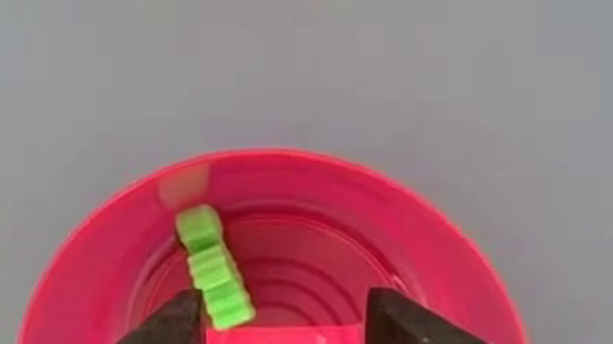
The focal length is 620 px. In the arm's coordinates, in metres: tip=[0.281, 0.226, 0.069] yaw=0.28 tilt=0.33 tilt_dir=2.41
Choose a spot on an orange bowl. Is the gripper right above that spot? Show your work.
Orange bowl: at (269, 329)
Going straight down, the gripper lands at: (312, 258)
Error right in the image ≈ -0.011 m
Error up in the image ≈ -0.021 m
Image right, in the arm's axes = (cos(yaw), sin(yaw)) = (cos(0.28), sin(0.28)) = (0.961, 0.276)
Image up, in the arm's axes = (-sin(yaw), cos(yaw)) = (-0.276, 0.961)
Move = error right × image right + error up × image up = -0.011 × (0.961, 0.276) + (-0.021) × (-0.276, 0.961) = (-0.005, -0.023) m
Goal = tip + move = (0.281, 0.226) + (-0.005, -0.023) = (0.276, 0.203) m
Length of the move = √((-0.005)² + (-0.023)²) = 0.024 m
Lined up (within 0.02 m)? 0.024 ≥ 0.02, so no
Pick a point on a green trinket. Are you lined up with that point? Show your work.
Green trinket: at (214, 269)
Going straight down, the gripper lands at: (312, 258)
Error right in the image ≈ -0.024 m
Error up in the image ≈ 0.000 m
Image right, in the arm's axes = (cos(yaw), sin(yaw)) = (cos(0.28), sin(0.28)) = (0.961, 0.276)
Image up, in the arm's axes = (-sin(yaw), cos(yaw)) = (-0.276, 0.961)
Move = error right × image right + error up × image up = -0.024 × (0.961, 0.276) + 0.000 × (-0.276, 0.961) = (-0.023, -0.007) m
Goal = tip + move = (0.281, 0.226) + (-0.023, -0.007) = (0.258, 0.219) m
Length of the move = √((-0.023)² + (-0.007)²) = 0.024 m
Lined up (within 0.02 m)? 0.024 ≥ 0.02, so no
